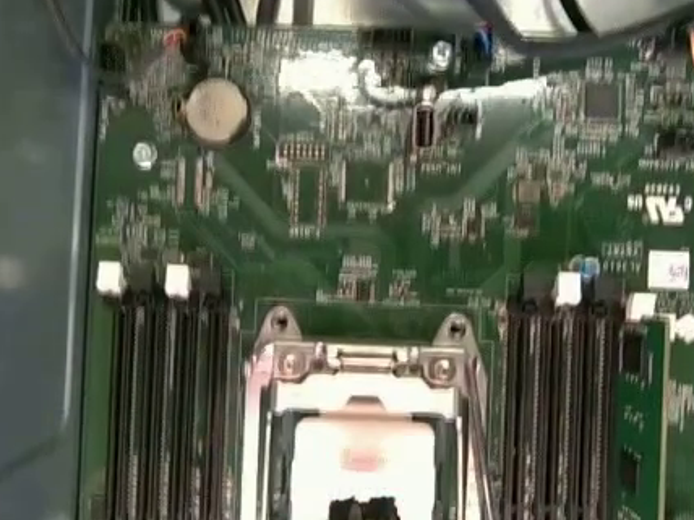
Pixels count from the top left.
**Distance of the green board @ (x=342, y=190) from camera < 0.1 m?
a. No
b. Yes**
a.

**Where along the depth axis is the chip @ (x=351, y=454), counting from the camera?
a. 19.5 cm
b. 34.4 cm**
a.

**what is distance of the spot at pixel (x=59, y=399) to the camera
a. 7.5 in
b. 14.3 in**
a.

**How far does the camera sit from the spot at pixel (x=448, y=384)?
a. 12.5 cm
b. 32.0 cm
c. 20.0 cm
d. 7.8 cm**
c.

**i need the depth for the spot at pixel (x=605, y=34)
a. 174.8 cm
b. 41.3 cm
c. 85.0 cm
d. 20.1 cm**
d.

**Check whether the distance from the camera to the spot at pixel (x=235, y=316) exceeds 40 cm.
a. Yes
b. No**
b.

